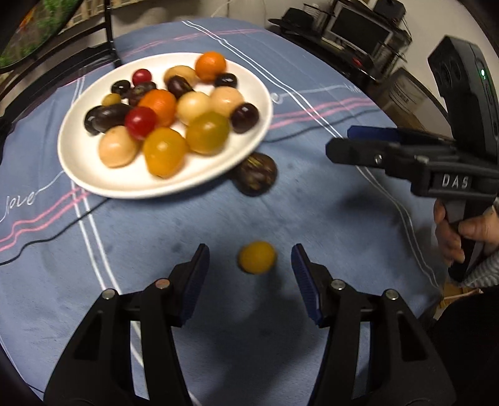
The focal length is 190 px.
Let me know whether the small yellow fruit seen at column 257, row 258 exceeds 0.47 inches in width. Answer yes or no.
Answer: yes
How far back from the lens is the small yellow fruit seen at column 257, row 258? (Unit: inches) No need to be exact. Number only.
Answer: 5
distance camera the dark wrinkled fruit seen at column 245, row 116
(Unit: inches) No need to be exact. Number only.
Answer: 7
